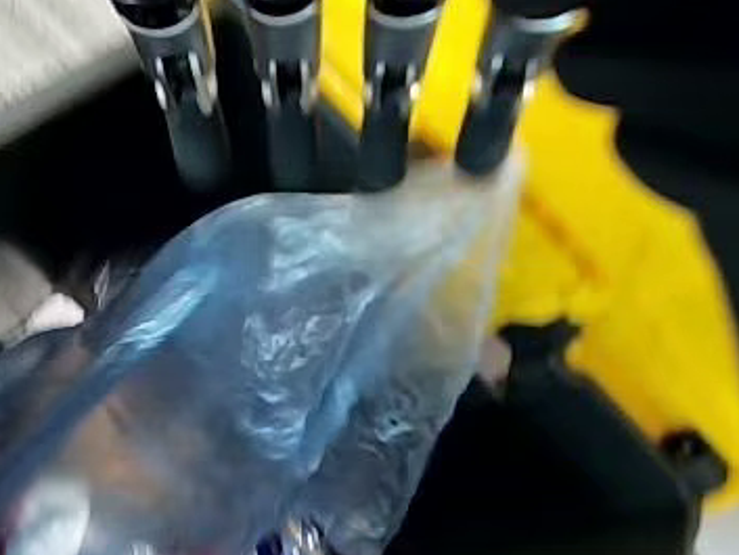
Query: What's the distance to pixel x=122, y=390 from the camera position, in metres? Just the number.
Result: 0.170
Query: What distance separates pixel x=139, y=396 from the camera, in metres? Just the number.
Result: 0.172
Query: I want the one farther from the camera, pixel x=601, y=53 or pixel x=139, y=9.
Result: pixel x=139, y=9
Query: Could you estimate how far pixel x=597, y=130 is from the camera, in metres? Just the number.
Result: 0.299
Query: Give an estimate of the distance between pixel x=122, y=390 and pixel x=727, y=258. Report lengths in metres. Just the number.
Result: 0.142
Query: Checking: how far is pixel x=139, y=9 from pixel x=721, y=264, in metres? Just the number.
Result: 0.113
Query: Quick check: how far is pixel x=601, y=53 from pixel x=597, y=130, in metres? Just the number.
Result: 0.250
